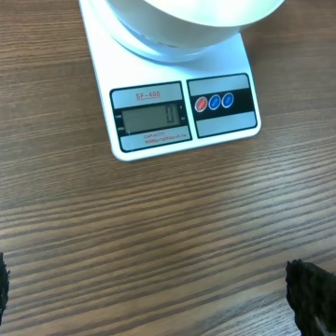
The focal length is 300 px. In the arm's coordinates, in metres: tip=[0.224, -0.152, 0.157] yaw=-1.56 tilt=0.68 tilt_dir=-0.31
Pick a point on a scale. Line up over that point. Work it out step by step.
Scale: pixel (184, 106)
Spot straight below the gripper: (103, 244)
Offset right in the picture ~ 0.066 m
Offset up in the picture ~ 0.123 m
Picture right, in the arm's axes = (cos(yaw), sin(yaw)) = (cos(-1.56), sin(-1.56)) = (0.011, -1.000)
Picture up, in the arm's axes = (-sin(yaw), cos(yaw)) = (1.000, 0.011)
Move = offset right * picture right + offset up * picture up = 0.066 * (0.011, -1.000) + 0.123 * (1.000, 0.011) = (0.124, -0.065) m
Goal = tip + move = (0.224, -0.152) + (0.124, -0.065) = (0.348, -0.217) m
Length of the move = sqrt(0.124**2 + (-0.065)**2) = 0.140 m
Lined up before the move (within 0.02 m)? 0.140 >= 0.02, so no
